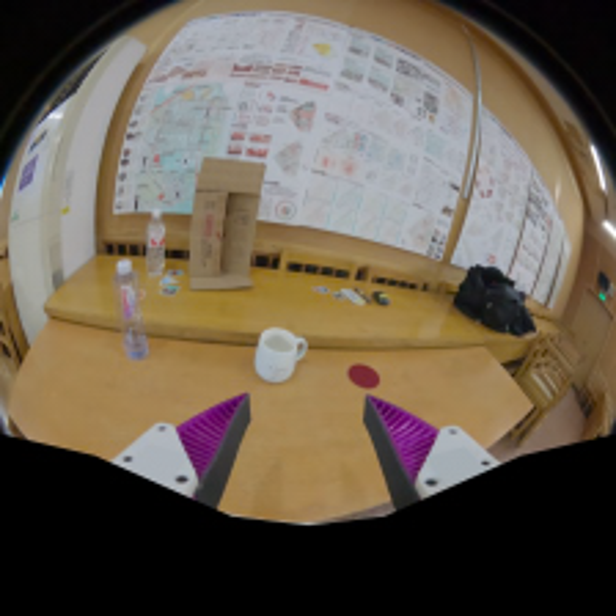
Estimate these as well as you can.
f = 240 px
Query: What is the depth value of the cardboard box at pixel column 226, row 221? (in centimetres) Just the number.
Result: 74.6
Query: Please give distance of the point at column 334, row 427 from the wooden table at pixel column 166, row 386. (in centimetres) Just the number.
Result: 36.3
Query: What's the depth of the small bottle at pixel column 158, row 254 in this frame? (in centimetres) Just the number.
Result: 67.5
Query: distance from camera to the small red round coaster at pixel column 364, row 375? (in centimetres) Just the number.
Result: 61.4
